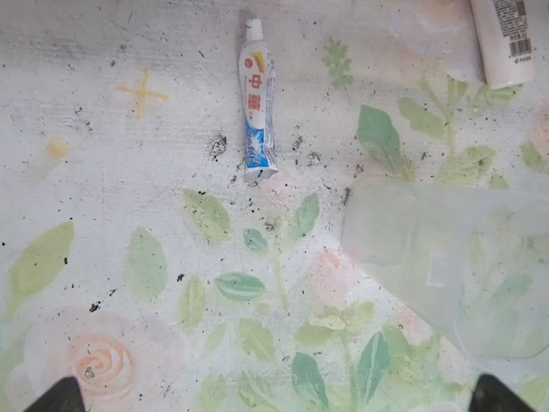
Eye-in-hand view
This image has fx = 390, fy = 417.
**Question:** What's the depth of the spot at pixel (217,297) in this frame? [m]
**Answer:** 0.285

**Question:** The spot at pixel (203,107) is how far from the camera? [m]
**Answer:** 0.269

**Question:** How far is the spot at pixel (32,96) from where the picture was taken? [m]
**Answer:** 0.248

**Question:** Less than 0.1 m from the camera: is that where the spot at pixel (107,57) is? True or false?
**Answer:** False.

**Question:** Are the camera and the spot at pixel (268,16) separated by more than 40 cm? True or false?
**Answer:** False.

